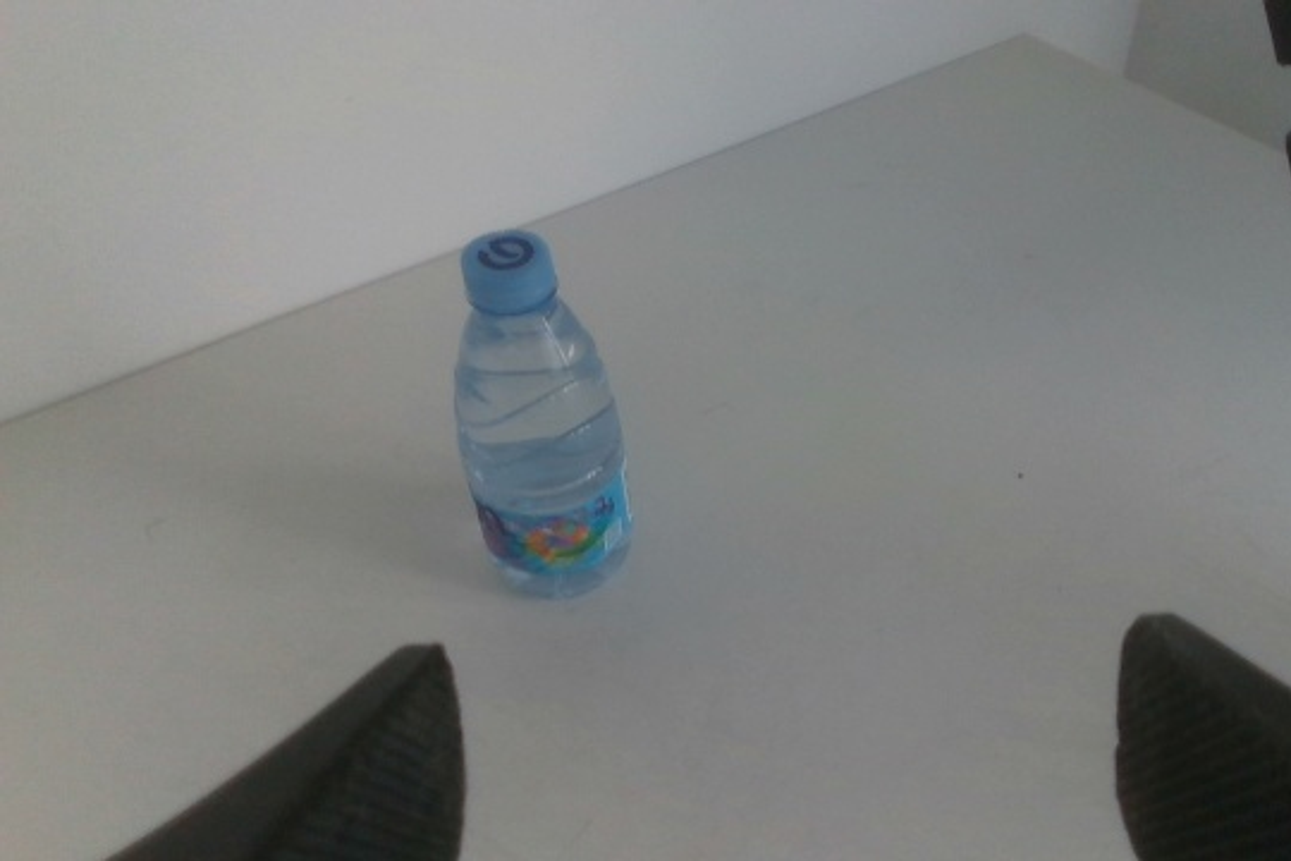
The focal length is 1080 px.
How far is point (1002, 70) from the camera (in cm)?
83.4
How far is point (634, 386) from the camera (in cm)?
58.1
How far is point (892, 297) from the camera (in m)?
0.633
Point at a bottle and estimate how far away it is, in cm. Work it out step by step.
Location: (539, 426)
Edges: (458, 425), (612, 403)
Size in the image = √((612 − 458)² + (425 − 403)²) = 156 px
Physical size ≈ 6.0 cm
Depth = focal length × physical size / size in the image = 1080 × 6.0 / 156 = 41.5 cm
